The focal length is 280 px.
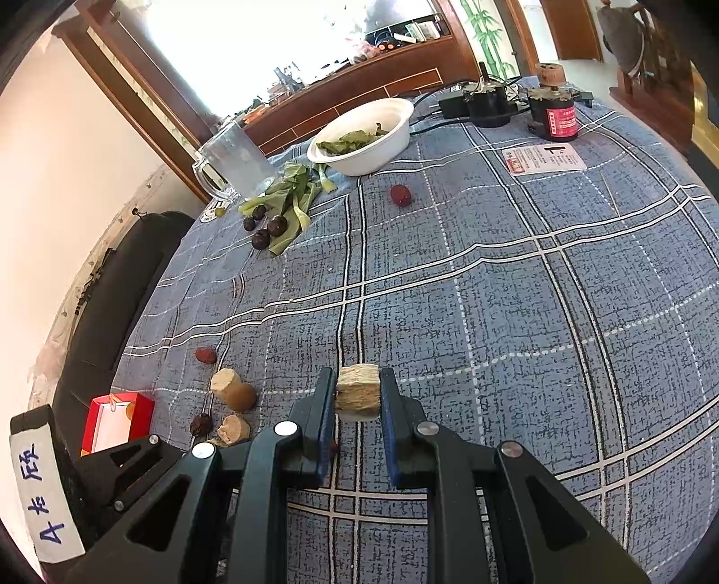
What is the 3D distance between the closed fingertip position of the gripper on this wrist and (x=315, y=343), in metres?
0.083

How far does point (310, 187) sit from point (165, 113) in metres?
1.225

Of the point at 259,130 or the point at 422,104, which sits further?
the point at 259,130

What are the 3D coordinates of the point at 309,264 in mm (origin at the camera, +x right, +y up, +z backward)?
(-45, 38, -262)

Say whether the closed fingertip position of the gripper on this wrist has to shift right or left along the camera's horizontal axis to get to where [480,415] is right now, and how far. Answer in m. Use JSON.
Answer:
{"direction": "right", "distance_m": 0.064}

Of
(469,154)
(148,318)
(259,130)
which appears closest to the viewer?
(469,154)

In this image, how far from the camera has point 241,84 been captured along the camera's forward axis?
913 millimetres

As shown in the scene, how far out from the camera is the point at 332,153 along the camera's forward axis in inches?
12.53

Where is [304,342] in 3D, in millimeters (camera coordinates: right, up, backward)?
(-40, -30, -211)

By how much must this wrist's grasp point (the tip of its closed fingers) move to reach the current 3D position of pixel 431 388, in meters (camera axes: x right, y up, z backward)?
(0.042, -0.012, -0.020)

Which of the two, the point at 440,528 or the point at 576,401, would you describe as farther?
the point at 576,401

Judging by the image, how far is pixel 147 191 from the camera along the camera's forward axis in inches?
46.15

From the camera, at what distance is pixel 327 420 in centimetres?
8.3

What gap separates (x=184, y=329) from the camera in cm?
32.7

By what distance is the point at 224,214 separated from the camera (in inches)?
20.06

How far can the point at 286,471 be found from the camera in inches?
2.43

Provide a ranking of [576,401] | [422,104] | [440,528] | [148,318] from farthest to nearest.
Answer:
[148,318] > [422,104] > [576,401] > [440,528]

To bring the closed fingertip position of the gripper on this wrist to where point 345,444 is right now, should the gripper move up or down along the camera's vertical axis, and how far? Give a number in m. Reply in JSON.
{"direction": "down", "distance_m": 0.049}

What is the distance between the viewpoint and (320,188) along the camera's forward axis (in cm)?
35.0

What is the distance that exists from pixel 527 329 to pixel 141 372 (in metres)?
0.501

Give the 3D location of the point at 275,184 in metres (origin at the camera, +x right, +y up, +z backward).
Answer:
(-0.129, 0.190, -0.399)

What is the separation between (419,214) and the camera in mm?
234

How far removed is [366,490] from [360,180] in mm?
313

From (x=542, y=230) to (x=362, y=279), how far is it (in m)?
0.147

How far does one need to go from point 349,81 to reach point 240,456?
104.7 cm

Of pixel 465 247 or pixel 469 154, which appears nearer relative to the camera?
pixel 465 247

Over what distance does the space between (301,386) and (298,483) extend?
0.135m
